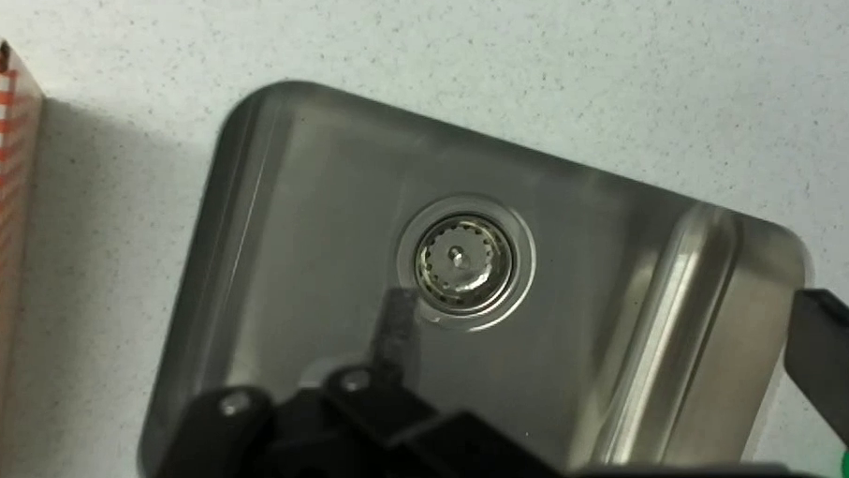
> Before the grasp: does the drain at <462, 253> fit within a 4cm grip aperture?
no
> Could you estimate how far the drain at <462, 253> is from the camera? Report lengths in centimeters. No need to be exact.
58cm
